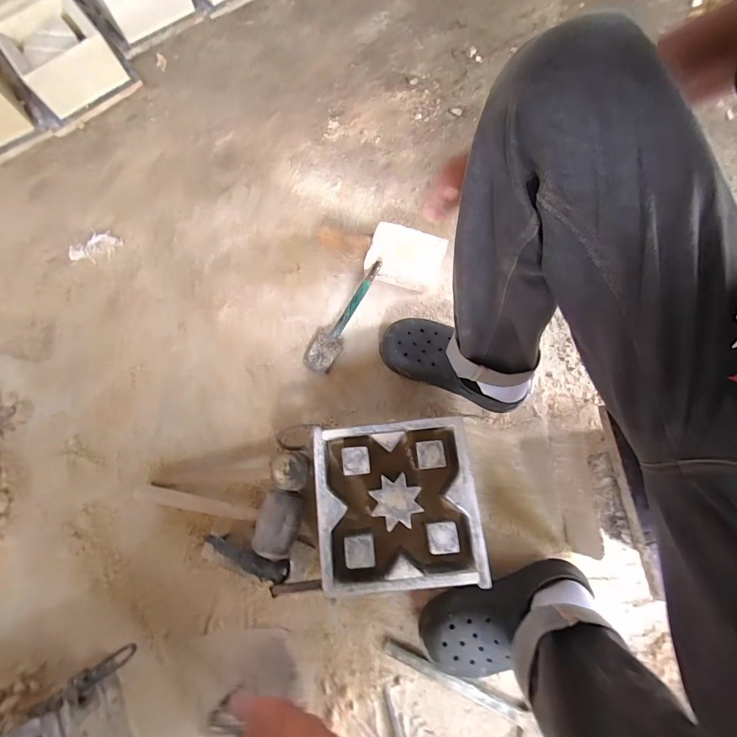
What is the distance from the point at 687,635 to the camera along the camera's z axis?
1.014ft

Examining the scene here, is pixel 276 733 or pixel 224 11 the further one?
pixel 224 11

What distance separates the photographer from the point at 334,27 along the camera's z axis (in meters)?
0.95

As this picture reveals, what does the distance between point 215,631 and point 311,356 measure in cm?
47.9

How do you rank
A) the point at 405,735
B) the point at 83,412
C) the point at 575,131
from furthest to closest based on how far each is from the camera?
the point at 83,412 → the point at 405,735 → the point at 575,131

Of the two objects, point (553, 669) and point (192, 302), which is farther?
point (192, 302)

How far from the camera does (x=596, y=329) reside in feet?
1.20

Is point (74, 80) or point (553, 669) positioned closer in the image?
point (553, 669)

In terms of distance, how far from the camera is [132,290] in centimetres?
78.5

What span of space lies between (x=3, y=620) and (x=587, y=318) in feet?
3.24

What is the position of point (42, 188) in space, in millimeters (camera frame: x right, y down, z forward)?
(-753, -414, 836)

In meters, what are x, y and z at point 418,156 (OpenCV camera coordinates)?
(0.116, -0.488, 0.834)

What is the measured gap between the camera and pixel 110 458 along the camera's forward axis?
2.195 ft

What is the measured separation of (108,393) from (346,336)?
485 millimetres

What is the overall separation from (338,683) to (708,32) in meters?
0.90

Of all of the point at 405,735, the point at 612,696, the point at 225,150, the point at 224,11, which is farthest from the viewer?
the point at 224,11

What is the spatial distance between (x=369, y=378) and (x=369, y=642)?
1.448ft

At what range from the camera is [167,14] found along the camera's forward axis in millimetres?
916

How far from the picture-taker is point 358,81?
0.91 meters

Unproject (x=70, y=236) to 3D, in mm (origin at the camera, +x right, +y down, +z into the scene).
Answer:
(-653, -290, 795)

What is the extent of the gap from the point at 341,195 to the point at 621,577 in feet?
2.95

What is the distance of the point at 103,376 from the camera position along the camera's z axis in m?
0.73

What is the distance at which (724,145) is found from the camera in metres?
0.89
